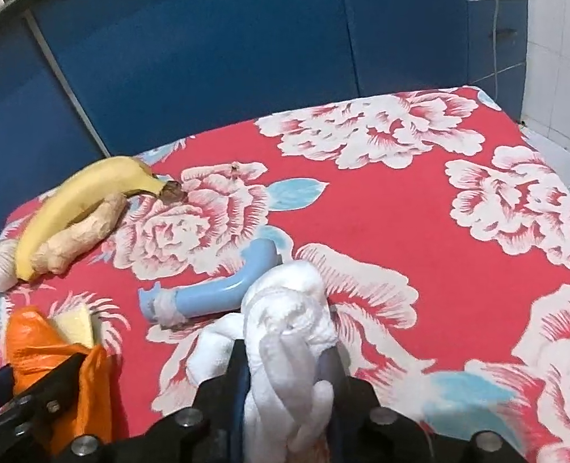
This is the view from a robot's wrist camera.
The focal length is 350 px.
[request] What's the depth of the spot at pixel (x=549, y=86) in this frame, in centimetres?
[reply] I'd estimate 86.1 cm.
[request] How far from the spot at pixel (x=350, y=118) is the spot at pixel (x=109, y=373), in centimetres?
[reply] roughly 24.7 cm
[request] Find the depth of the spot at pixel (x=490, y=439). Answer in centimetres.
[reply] Estimated at 5.9 cm.
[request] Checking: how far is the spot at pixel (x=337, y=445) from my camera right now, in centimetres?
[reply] I'd say 7.1 cm.
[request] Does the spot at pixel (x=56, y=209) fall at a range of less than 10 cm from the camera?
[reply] No.
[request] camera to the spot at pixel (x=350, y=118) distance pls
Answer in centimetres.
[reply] Depth: 26.7 cm.
